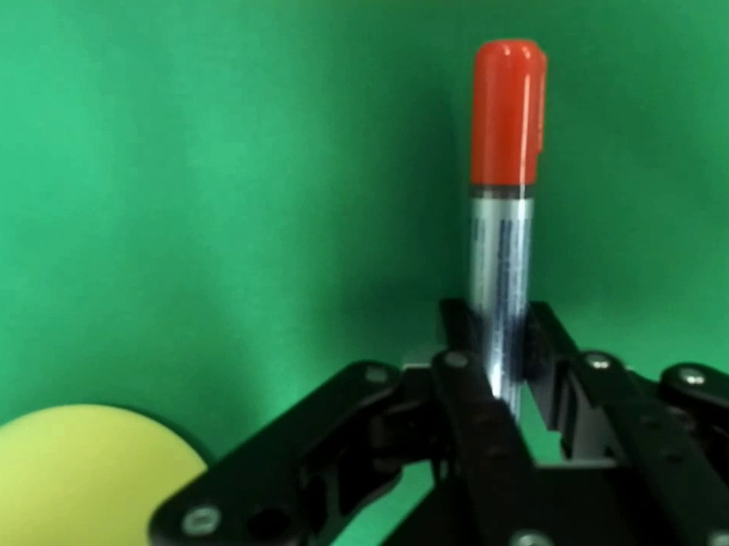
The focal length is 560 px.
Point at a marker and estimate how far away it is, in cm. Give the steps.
Position in the image: (511, 59)
Opposite edges: (471, 226), (530, 229)
Size in the image = √((530 - 471)² + (229 - 226)²) = 59 px
Physical size ≈ 1.6 cm
Depth = focal length × physical size / size in the image = 560 × 1.6 / 59 = 15.2 cm
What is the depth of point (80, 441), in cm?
15.0
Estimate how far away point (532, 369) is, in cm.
16.0
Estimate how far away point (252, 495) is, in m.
0.087
